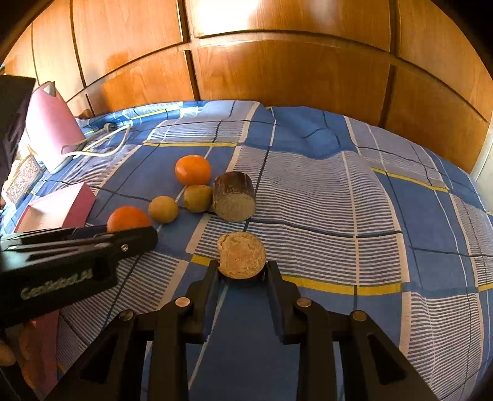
From this photo, how wide is the round slice at (x=242, y=252)? Reply in plain English. -> About 28 millimetres.
Is the round slice at (x=242, y=252) or is the blue checked bedspread at (x=365, y=219) the farther one from the camera? Reply in plain English. -> It would be the blue checked bedspread.
